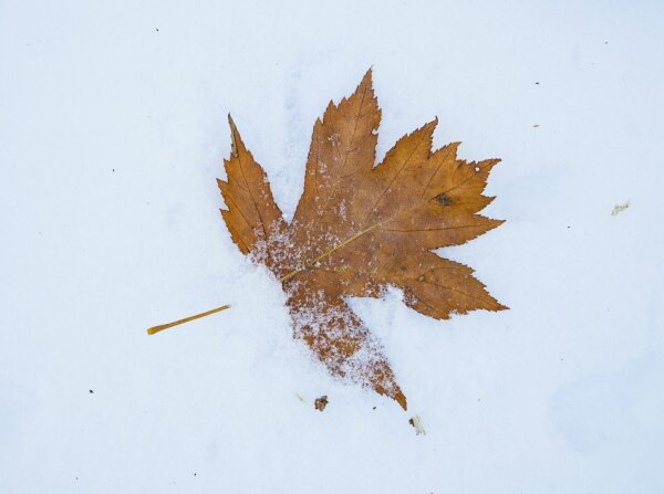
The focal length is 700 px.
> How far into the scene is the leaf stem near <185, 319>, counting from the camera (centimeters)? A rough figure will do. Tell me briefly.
Looking through the camera, the leaf stem near <185, 319> is about 31 centimeters away.
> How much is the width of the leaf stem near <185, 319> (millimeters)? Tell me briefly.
The real-world width of the leaf stem near <185, 319> is close to 2 millimeters.
